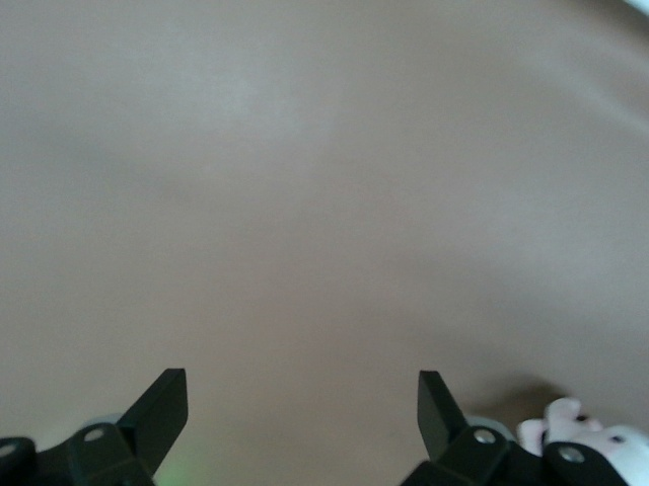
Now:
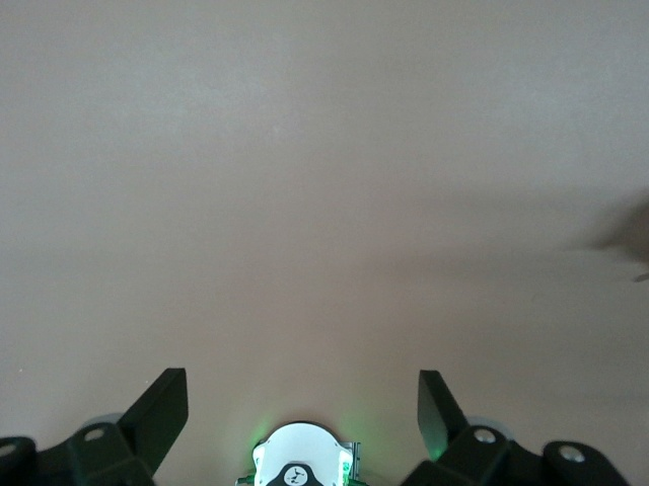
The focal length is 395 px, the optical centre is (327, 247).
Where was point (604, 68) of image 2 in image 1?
[529, 245]
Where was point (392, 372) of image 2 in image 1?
[228, 443]
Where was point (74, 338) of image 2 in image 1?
out of view
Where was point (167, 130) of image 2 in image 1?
[102, 118]
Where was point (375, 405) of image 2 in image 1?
[199, 469]
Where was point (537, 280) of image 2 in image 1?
[399, 414]
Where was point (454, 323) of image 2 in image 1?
[305, 422]
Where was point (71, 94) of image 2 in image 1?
[19, 41]
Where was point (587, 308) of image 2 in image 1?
hidden
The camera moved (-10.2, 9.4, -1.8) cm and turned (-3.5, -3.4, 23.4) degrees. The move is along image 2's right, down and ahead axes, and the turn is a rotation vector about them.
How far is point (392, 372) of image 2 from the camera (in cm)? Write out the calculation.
Match in image 1: (228, 443)
Lens distortion: small
Without the rotation = (228, 443) rotated by (3.5, 3.4, -23.4) degrees = (332, 431)
Shift in x = 332 - 392 = -60 px
Pixels from centre = 332 - 327 = 5 px
Depth = (focal length · move right - pixels from centre · move ahead) / shift = (395 · (-10.2) - 5 · (-1.8)) / (-60) = (-4029 - (-9)) / (-60) = -4020 / (-60) = 67.0 cm
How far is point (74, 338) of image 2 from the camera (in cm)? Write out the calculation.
Match in image 1: out of view, so can't triangulate
Depth ≈ 68.9 cm
